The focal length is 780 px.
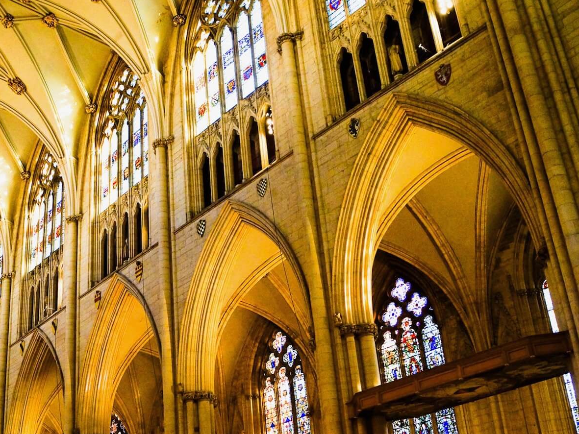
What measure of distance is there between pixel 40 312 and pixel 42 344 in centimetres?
101

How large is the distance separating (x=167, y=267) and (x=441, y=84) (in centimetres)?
718

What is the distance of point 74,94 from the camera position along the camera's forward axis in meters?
21.2

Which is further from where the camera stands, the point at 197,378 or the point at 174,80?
the point at 174,80

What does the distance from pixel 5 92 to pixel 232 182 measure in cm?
890

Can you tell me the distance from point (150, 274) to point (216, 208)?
2.50m

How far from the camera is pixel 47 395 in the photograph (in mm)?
21517

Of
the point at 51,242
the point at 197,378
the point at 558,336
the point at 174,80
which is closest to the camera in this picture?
the point at 558,336

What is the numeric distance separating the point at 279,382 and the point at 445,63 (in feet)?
34.2

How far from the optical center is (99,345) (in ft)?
59.2

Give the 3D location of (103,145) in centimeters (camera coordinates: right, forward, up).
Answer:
(-493, 2080, 189)

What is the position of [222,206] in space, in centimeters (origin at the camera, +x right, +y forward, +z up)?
(-131, 1533, 19)

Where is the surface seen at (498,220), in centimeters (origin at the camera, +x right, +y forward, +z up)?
(425, 1582, -7)

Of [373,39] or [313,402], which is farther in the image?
[313,402]

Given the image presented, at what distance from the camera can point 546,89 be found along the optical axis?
32.3ft

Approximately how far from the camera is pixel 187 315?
1533 cm

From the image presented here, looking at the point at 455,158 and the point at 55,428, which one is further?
the point at 55,428

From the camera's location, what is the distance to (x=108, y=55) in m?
21.1

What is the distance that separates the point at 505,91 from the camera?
10.3 meters

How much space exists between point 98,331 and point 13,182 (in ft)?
27.0

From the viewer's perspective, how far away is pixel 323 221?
12800 mm

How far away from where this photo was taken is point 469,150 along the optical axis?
12583mm

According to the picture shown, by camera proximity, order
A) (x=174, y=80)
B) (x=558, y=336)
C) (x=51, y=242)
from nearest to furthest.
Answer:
(x=558, y=336) → (x=174, y=80) → (x=51, y=242)
